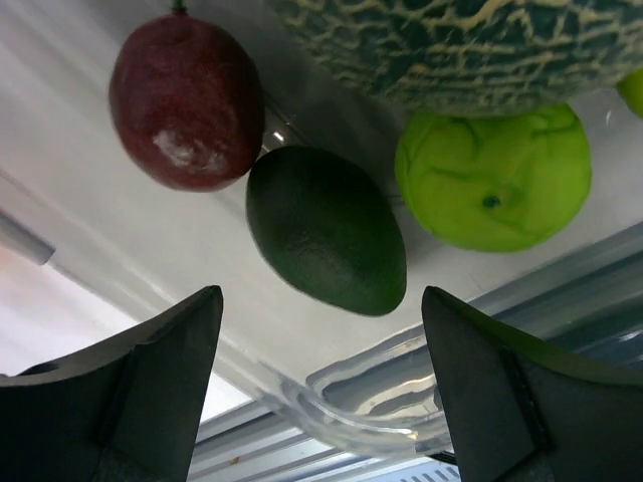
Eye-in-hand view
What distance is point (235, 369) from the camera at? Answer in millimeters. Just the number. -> 291
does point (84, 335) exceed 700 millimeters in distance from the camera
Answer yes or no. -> no
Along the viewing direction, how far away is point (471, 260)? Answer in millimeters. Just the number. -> 213
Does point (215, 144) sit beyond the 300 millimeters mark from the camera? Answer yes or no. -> no
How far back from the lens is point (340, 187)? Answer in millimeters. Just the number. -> 148
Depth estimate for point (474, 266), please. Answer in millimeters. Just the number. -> 216
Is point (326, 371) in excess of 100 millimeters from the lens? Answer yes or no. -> yes
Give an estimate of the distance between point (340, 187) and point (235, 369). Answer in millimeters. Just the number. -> 197
